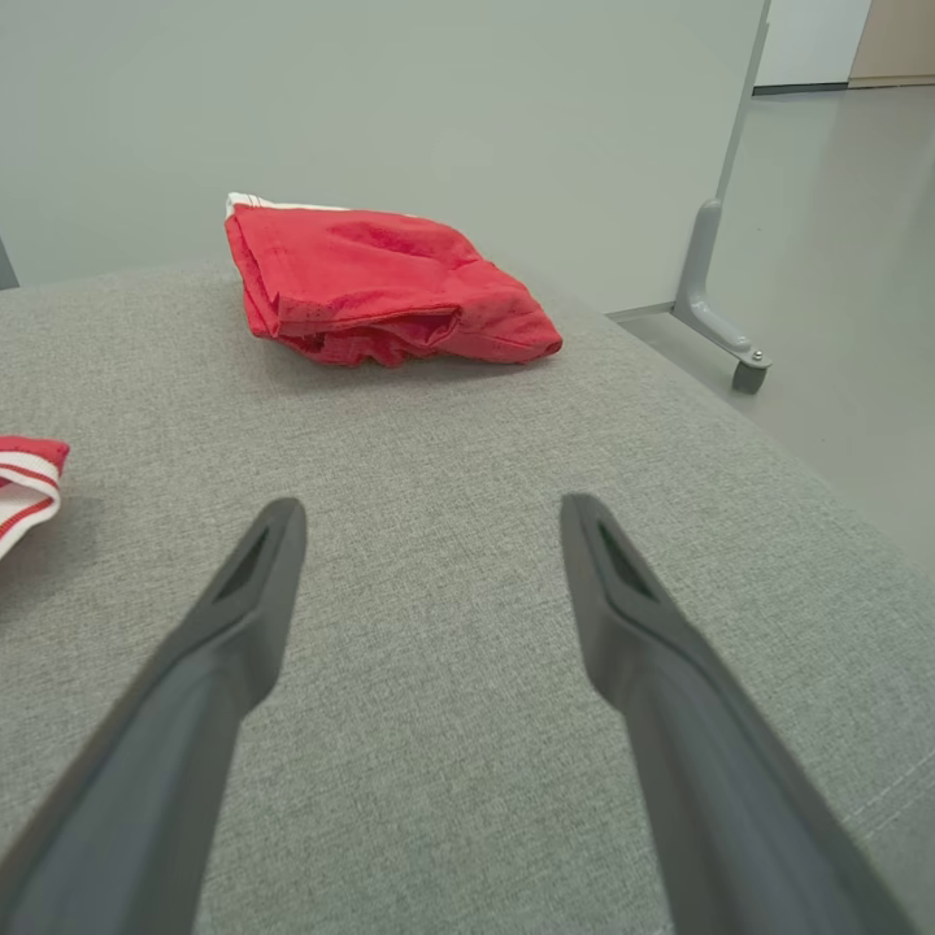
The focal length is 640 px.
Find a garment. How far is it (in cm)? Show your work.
Pixel: (372, 283)
Opposite edges: (241, 273), (543, 311)
Size in pixels = sqrt((543 - 241)^2 + (311 - 273)^2) = 304 px
Actual size: about 15.3 cm
Distance = focal length * actual size / size in pixels = 640 * 15.3 / 304 = 32.2 cm
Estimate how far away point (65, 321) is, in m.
0.366
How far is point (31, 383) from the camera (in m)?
0.309
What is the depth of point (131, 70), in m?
0.628
